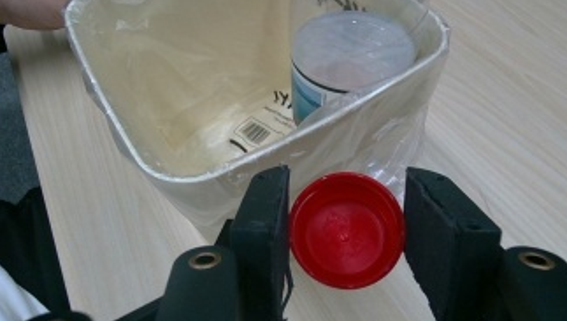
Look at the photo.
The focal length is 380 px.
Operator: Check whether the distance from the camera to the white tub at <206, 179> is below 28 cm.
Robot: Yes
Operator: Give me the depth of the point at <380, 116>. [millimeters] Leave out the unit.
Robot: 172
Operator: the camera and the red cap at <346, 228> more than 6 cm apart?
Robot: Yes
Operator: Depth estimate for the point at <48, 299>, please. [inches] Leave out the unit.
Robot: 12.5
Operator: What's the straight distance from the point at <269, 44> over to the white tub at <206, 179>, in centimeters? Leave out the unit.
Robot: 19.7
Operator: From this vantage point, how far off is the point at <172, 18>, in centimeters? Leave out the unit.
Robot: 25.6
